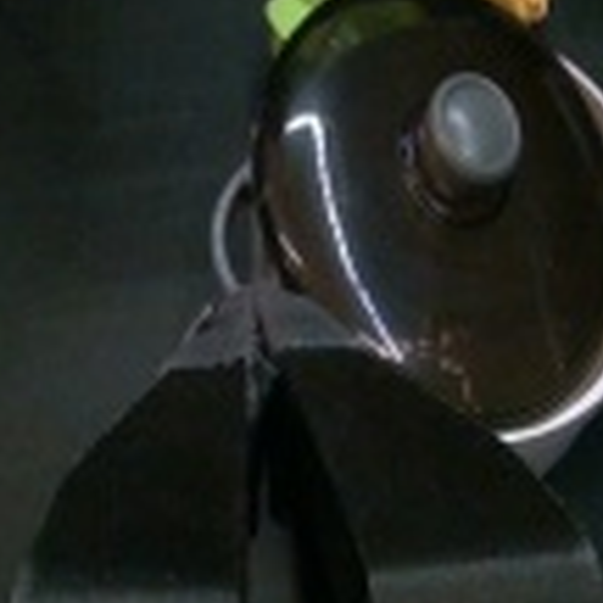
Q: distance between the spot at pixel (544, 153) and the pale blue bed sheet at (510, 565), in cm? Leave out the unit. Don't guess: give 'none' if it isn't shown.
none

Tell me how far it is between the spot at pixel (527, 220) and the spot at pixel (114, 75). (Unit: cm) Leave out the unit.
19.1

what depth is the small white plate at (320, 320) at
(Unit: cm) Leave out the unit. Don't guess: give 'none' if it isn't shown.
none

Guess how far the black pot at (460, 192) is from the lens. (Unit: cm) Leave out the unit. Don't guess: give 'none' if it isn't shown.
25.4

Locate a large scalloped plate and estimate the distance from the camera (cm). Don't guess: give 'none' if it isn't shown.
none

